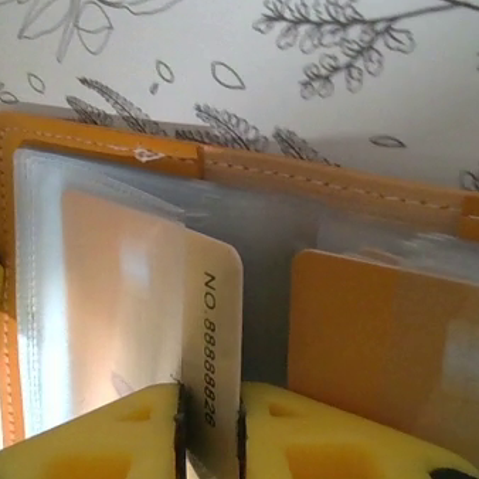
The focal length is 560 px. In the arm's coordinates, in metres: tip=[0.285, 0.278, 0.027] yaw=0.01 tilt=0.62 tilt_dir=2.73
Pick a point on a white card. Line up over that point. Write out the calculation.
White card: at (148, 282)
Spot straight below the gripper: (209, 408)
Gap right in the image ≈ -0.015 m
Gap up in the image ≈ 0.019 m
Image right, in the arm's axes = (cos(yaw), sin(yaw)) = (cos(0.01), sin(0.01)) = (1.000, 0.010)
Image up, in the arm's axes = (-sin(yaw), cos(yaw)) = (-0.010, 1.000)
Move = gap right · image right + gap up · image up = -0.015 · (1.000, 0.010) + 0.019 · (-0.010, 1.000) = (-0.015, 0.019) m
Goal = tip + move = (0.285, 0.278) + (-0.015, 0.019) = (0.270, 0.297) m
Length of the move = √((-0.015)² + 0.019²) = 0.024 m
Already lined up (within 0.02 m)? 0.024 ≥ 0.02, so no
